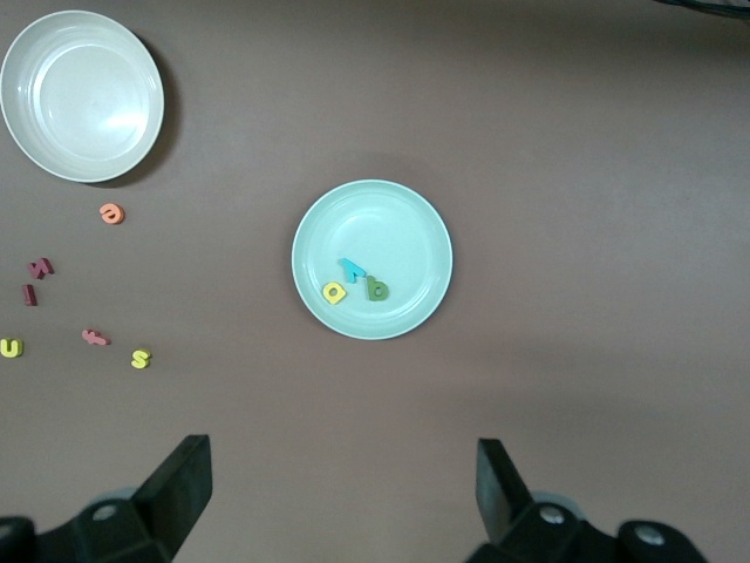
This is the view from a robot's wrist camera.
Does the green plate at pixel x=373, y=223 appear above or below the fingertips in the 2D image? above
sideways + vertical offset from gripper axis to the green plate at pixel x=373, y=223 0.9cm right and 8.7cm up
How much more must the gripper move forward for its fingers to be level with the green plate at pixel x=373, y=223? approximately 42.5cm
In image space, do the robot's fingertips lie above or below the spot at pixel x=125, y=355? below
